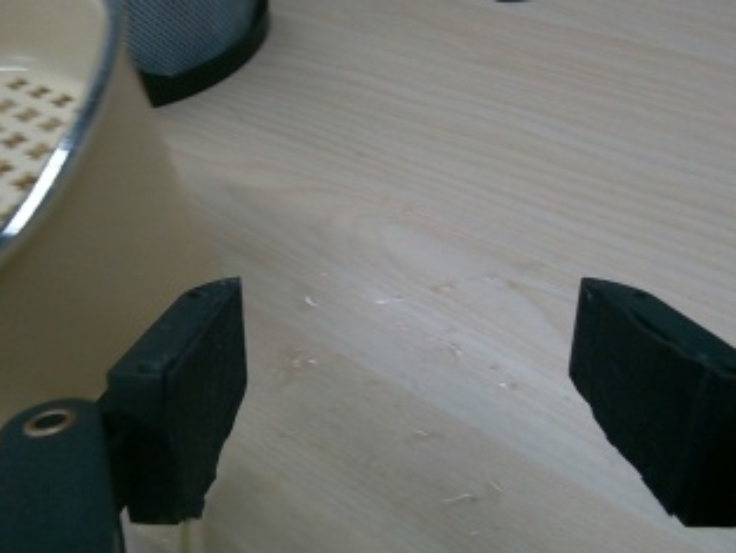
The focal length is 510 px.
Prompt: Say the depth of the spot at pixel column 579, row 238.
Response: approximately 0.249 m

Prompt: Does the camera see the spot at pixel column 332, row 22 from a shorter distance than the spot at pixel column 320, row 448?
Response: no

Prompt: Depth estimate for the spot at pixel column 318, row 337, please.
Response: approximately 0.225 m

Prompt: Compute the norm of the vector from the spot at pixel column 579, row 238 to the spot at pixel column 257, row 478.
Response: approximately 0.181 m

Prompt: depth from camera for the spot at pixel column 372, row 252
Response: approximately 0.251 m

